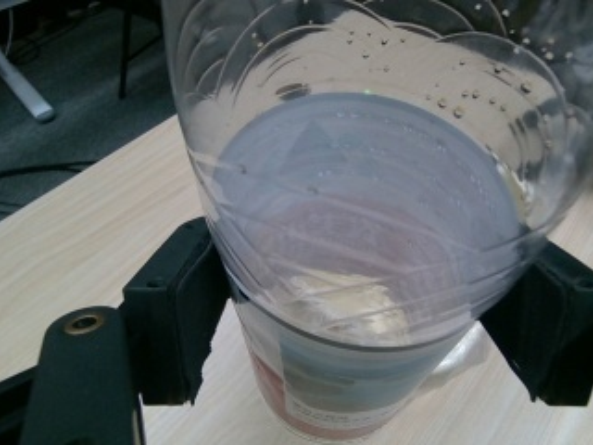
Q1. The spot at pixel [43, 25] vs the spot at pixel [76, 256]: is the first one farther from the camera?
A. Yes
B. No
A1. A. Yes

Q2. The spot at pixel [41, 251] vs the spot at pixel [123, 355]: is the first one farther from the camera?
A. Yes
B. No
A2. A. Yes

Q3. The spot at pixel [78, 95] vs the spot at pixel [165, 349]: is the first one farther from the camera?
A. Yes
B. No
A3. A. Yes

